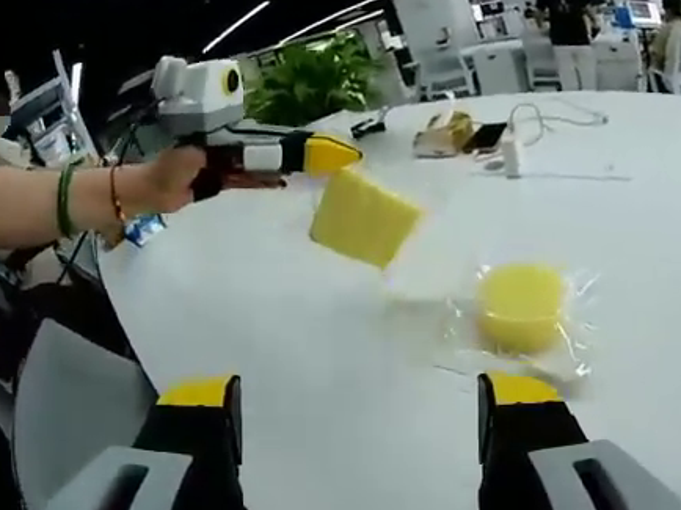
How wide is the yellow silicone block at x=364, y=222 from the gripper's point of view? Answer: Approx. 8.4 cm
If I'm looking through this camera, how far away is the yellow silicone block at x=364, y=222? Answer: Approx. 29.6 cm
